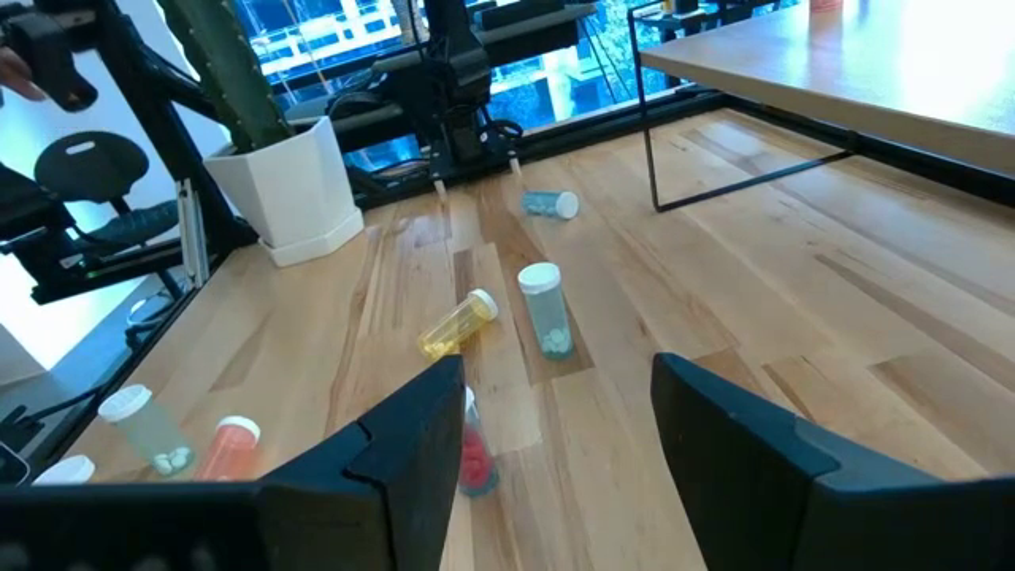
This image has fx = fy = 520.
Compare the depth of the white planter at pixel <283, 183> and the white cap at pixel <132, 397>. Which is farther? Return JSON. -> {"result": "white planter"}
Tell me the distance from the camera to the pink bottle at pixel <230, 457>. Use inches. Return JSON. -> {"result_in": 13}
Can you estimate how wide the white planter at pixel <283, 183> actually is, in inches? Return JSON. -> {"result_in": 5}
